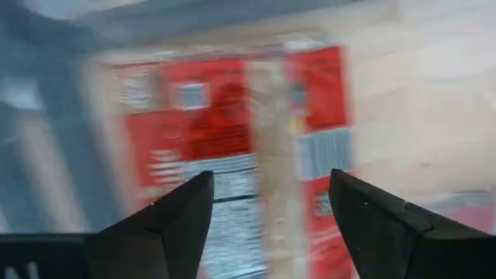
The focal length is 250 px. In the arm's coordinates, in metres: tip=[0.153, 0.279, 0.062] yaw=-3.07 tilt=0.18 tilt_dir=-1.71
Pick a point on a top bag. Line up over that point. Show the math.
Top bag: pixel (233, 139)
Going straight down, the gripper lands at: (262, 154)
Error right in the image ≈ -0.018 m
Error up in the image ≈ 0.009 m
Image right, in the arm's axes = (cos(yaw), sin(yaw)) = (cos(-3.07), sin(-3.07)) = (-0.997, -0.072)
Image up, in the arm's axes = (-sin(yaw), cos(yaw)) = (0.072, -0.997)
Move = error right × image right + error up × image up = -0.018 × (-0.997, -0.072) + 0.009 × (0.072, -0.997) = (0.019, -0.008) m
New position = tip + move = (0.153, 0.279) + (0.019, -0.008) = (0.172, 0.271) m
Length of the move = √(0.019² + (-0.008)²) = 0.021 m
Lined up to begin with (within 0.02 m)? 0.021 ≥ 0.02, so no
